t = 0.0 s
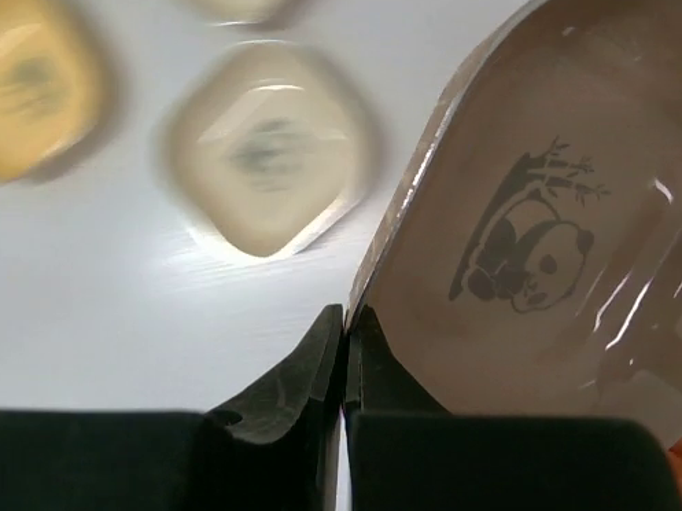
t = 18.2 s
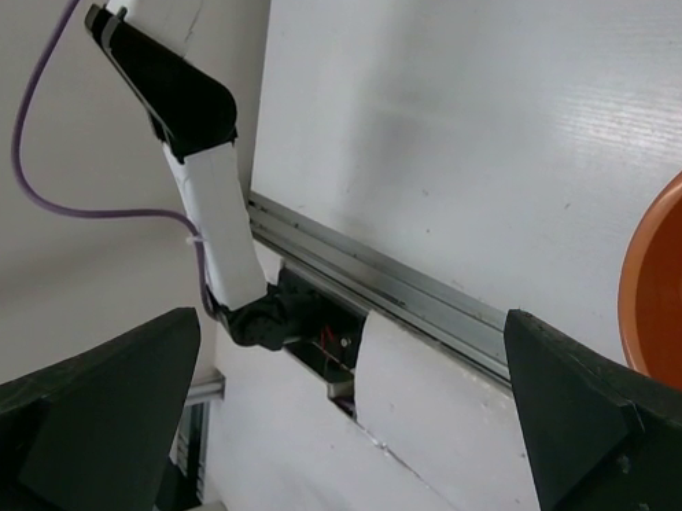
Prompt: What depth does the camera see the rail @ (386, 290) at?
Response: 626 millimetres

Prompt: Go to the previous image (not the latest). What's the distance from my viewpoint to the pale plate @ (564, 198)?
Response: 188 millimetres

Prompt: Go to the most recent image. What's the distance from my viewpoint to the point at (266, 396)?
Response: 866 millimetres

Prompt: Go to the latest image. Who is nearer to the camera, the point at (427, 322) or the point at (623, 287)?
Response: The point at (623, 287)

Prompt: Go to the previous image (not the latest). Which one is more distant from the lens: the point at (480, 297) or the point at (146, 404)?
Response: The point at (146, 404)

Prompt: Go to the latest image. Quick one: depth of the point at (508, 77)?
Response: 468 millimetres

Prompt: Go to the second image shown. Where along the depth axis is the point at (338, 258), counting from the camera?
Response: 699 millimetres

